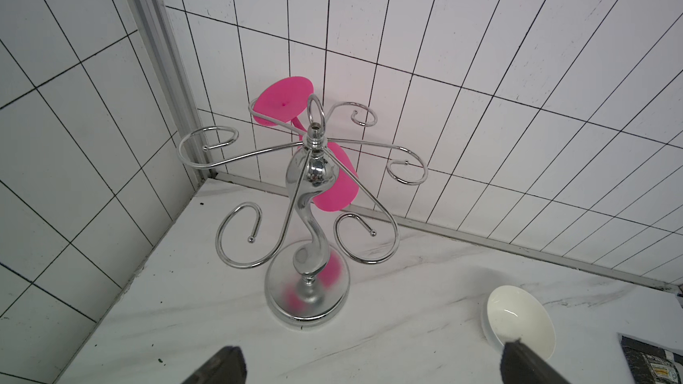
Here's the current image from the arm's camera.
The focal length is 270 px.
Counting only the direction the gripper points, the chrome stand located at column 307, row 275 is ahead of the jaw tips by 0.266 m.
To be in line with the chrome stand located at column 307, row 275, the fingertips should slide 0.085 m left.
